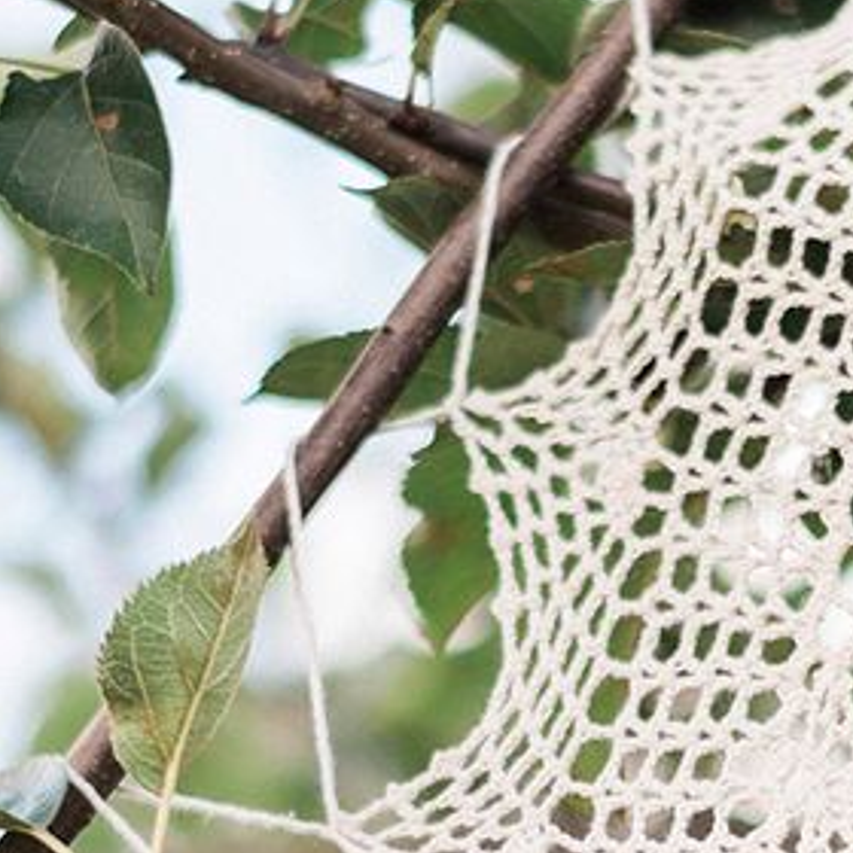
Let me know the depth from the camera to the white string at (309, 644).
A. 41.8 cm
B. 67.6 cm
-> B.
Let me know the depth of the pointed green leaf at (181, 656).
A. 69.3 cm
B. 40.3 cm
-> A.
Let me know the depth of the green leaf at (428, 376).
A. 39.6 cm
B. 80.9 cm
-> B.
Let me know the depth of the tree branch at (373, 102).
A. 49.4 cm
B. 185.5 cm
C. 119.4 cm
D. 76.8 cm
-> D.
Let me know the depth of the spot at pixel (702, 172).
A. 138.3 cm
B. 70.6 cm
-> B.
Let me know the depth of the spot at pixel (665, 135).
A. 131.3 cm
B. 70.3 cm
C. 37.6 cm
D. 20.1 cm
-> B.
